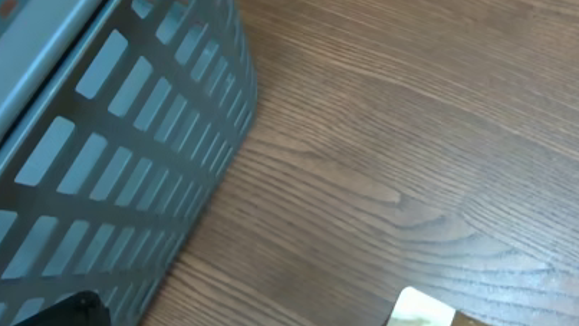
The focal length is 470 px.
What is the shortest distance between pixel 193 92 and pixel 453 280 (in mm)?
243

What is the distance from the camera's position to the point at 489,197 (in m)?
0.368

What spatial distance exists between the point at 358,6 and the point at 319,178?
166 millimetres

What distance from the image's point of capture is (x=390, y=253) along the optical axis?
14.63 inches

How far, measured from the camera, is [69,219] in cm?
21.4

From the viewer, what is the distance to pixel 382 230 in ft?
1.236

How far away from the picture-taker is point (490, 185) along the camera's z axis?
37.0 centimetres

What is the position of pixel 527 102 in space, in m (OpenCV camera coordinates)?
(0.206, -0.052, 0.380)

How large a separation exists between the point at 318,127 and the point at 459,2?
6.93 inches

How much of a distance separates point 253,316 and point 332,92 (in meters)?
0.198

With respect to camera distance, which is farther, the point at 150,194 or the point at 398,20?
the point at 398,20

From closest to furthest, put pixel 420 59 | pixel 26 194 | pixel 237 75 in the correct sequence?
1. pixel 26 194
2. pixel 237 75
3. pixel 420 59

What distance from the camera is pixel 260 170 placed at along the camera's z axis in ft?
1.328

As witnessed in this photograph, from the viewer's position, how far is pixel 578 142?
14.39 inches

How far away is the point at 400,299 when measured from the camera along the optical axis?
36.1 cm

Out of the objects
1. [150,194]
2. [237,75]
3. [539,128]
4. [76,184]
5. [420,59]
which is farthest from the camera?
[420,59]

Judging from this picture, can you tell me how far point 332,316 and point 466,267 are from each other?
0.113 metres

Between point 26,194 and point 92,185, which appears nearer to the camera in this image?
point 26,194

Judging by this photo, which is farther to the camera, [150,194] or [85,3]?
[150,194]

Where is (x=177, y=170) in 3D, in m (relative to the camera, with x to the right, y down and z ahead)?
(-0.069, 0.004, 0.304)

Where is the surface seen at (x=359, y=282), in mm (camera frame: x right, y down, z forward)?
(57, 95, 371)

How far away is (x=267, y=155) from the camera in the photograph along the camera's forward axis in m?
0.407

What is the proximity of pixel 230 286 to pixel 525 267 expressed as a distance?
23.7 cm
